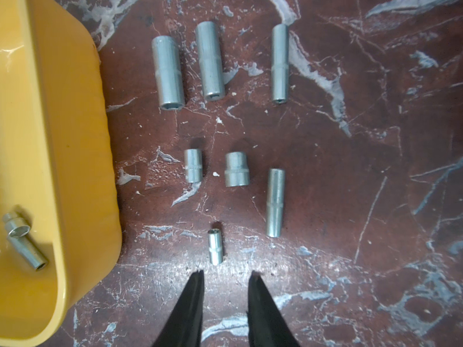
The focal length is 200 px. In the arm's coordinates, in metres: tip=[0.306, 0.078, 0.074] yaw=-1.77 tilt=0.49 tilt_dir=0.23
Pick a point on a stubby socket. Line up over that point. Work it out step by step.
Stubby socket: pixel (17, 225)
Spot straight below the gripper: (242, 236)
Error right in the image ≈ -0.226 m
Error up in the image ≈ -0.003 m
Image right, in the arm's axes = (cos(yaw), sin(yaw)) = (cos(-1.77), sin(-1.77)) = (-0.198, -0.980)
Image up, in the arm's axes = (-sin(yaw), cos(yaw)) = (0.980, -0.198)
Move = error right × image right + error up × image up = -0.226 × (-0.198, -0.980) + (-0.003) × (0.980, -0.198) = (0.042, 0.222) m
Goal = tip + move = (0.306, 0.078) + (0.042, 0.222) = (0.348, 0.300) m
Distance to move = √(0.042² + 0.222²) = 0.226 m
Already lined up (within 0.02 m)? 0.226 ≥ 0.02, so no
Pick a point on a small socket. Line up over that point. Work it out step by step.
Small socket: pixel (216, 248)
Spot straight below the gripper: (242, 236)
Error right in the image ≈ -0.020 m
Error up in the image ≈ -0.007 m
Image right, in the arm's axes = (cos(yaw), sin(yaw)) = (cos(-1.77), sin(-1.77)) = (-0.198, -0.980)
Image up, in the arm's axes = (-sin(yaw), cos(yaw)) = (0.980, -0.198)
Move = error right × image right + error up × image up = -0.020 × (-0.198, -0.980) + (-0.007) × (0.980, -0.198) = (-0.003, 0.021) m
Goal = tip + move = (0.306, 0.078) + (-0.003, 0.021) = (0.303, 0.099) m
Distance to move = √((-0.003)² + 0.021²) = 0.021 m
Already lined up (within 0.02 m)? 0.021 ≥ 0.02, so no
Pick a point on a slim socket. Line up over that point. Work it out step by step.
Slim socket: pixel (33, 255)
Spot straight below the gripper: (242, 236)
Error right in the image ≈ -0.213 m
Error up in the image ≈ -0.033 m
Image right, in the arm's axes = (cos(yaw), sin(yaw)) = (cos(-1.77), sin(-1.77)) = (-0.198, -0.980)
Image up, in the arm's axes = (-sin(yaw), cos(yaw)) = (0.980, -0.198)
Move = error right × image right + error up × image up = -0.213 × (-0.198, -0.980) + (-0.033) × (0.980, -0.198) = (0.010, 0.215) m
Goal = tip + move = (0.306, 0.078) + (0.010, 0.215) = (0.316, 0.293) m
Distance to move = √(0.010² + 0.215²) = 0.215 m
Already lined up (within 0.02 m)? 0.215 ≥ 0.02, so no
